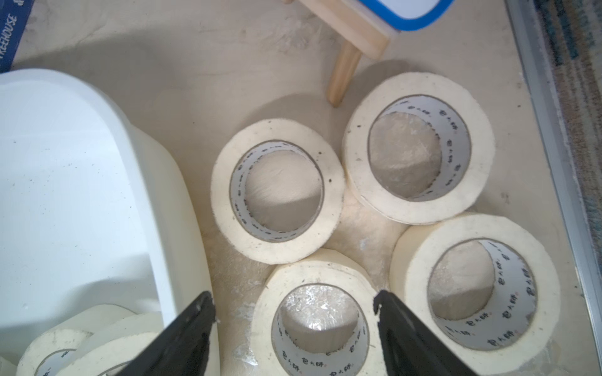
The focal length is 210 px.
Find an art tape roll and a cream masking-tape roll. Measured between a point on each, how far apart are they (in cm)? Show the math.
Art tape roll: at (427, 96), depth ≈ 17.1 cm
Cream masking-tape roll: at (327, 268), depth ≈ 17.6 cm
Gap across the image ≈ 15.5 cm
Depth gap = 17.6 − 17.1 = 0.5 cm
Total distance = √(gap across the image² + depth gap²) = √(15.5² + 0.5²) = 15.5 cm
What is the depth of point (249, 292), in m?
0.217
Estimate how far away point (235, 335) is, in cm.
21.7
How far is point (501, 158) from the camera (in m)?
0.200
